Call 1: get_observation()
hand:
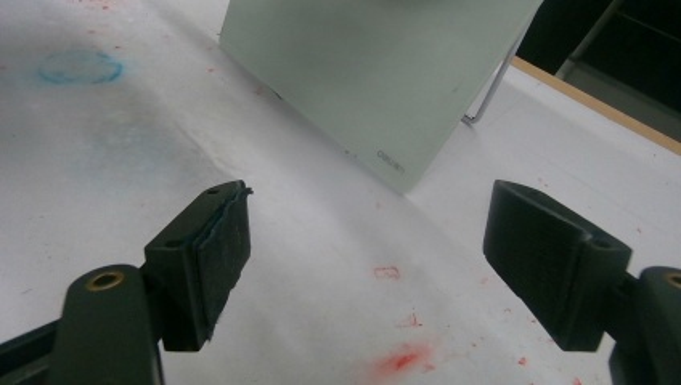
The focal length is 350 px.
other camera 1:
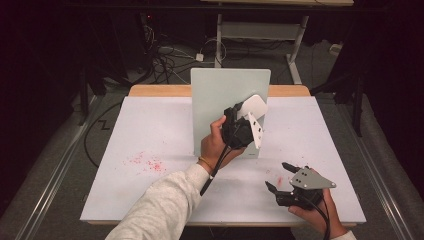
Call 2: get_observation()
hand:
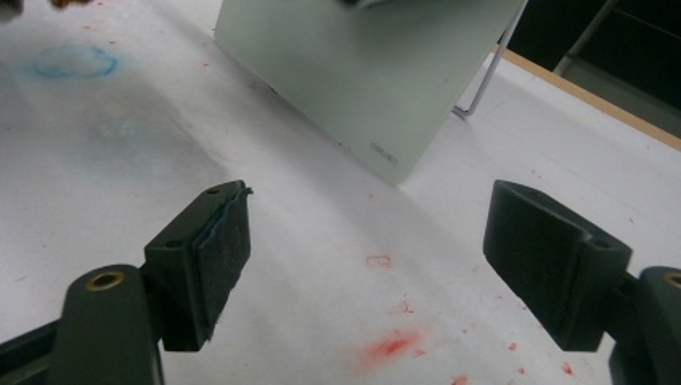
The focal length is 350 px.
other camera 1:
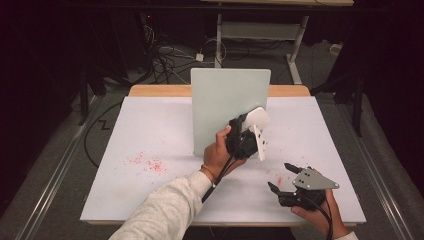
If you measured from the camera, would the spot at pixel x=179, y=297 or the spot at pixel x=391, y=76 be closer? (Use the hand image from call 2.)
the spot at pixel x=179, y=297

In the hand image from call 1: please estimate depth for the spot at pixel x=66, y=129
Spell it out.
twenty centimetres

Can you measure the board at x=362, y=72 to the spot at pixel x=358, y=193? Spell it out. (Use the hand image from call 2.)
eight centimetres

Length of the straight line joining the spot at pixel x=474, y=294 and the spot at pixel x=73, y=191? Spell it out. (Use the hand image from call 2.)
twenty-one centimetres

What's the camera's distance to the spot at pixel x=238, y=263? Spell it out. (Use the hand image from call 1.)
nine centimetres

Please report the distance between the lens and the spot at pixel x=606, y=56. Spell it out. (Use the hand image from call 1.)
one hundred twenty-seven centimetres

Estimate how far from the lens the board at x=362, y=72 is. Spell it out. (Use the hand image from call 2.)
twenty-two centimetres

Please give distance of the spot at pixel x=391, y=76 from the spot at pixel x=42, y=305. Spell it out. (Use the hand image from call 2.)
twenty centimetres

